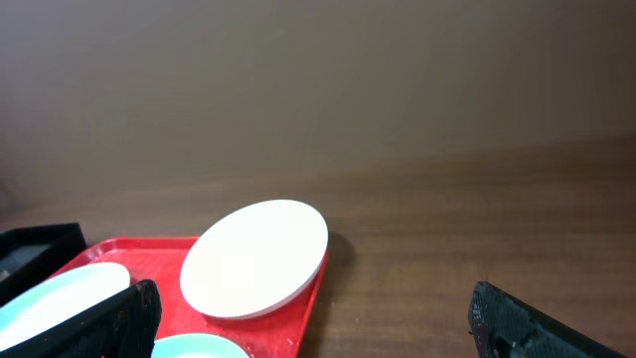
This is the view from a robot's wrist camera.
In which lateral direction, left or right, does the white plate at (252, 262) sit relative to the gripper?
Left

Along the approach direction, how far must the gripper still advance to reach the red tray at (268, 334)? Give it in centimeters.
14.7 centimeters

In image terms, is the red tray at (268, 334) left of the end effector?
Yep

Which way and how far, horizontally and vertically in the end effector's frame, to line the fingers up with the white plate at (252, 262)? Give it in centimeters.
Left by 8.1 centimeters; down by 19.7 centimeters

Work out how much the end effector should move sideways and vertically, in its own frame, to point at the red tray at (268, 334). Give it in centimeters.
Left by 4.6 centimeters; down by 19.5 centimeters

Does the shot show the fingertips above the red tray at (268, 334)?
Yep

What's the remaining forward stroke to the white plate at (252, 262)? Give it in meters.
0.257 meters

